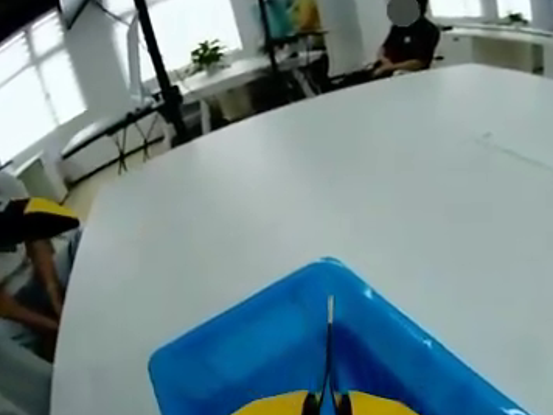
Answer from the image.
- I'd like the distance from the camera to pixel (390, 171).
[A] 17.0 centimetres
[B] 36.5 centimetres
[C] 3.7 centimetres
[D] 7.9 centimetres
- B
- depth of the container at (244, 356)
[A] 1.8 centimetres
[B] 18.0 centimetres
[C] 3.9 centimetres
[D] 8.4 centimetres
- B
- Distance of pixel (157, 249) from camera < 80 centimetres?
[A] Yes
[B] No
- A
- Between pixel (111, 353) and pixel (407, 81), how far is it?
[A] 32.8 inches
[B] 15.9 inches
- A
